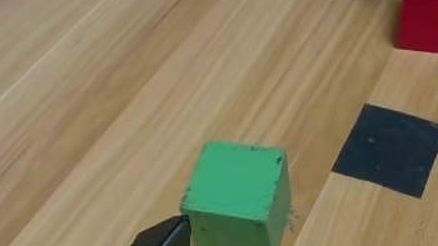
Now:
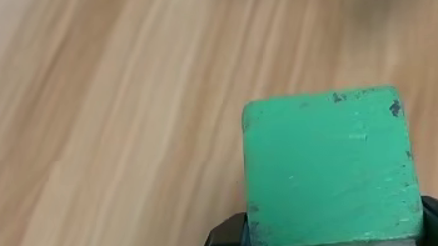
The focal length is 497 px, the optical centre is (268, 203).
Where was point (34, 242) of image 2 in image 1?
[135, 108]
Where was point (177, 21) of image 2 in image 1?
out of view
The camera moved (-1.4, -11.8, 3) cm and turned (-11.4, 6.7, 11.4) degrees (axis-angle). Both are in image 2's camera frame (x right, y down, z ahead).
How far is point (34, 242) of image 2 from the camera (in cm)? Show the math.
In image 1: (135, 108)
Lens distortion: small
Without the rotation = (135, 108) rotated by (11.4, -6.7, -11.4) degrees = (32, 32)
Disparity in y = 32 − 242 = -210 px
Pixels from centre = 32 − 203 = -171 px
Depth = (focal length × move down − pixels from centre × move ahead) / disparity = (497 × (-11.8) − (-171) × 3) / (-210) = (-5864.6 − (-513)) / (-210) = -5351.6 / (-210) = 25.5 cm
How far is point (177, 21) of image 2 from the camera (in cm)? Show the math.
In image 1: out of view, so can't triangulate
Depth by eye ≈ 29.8 cm
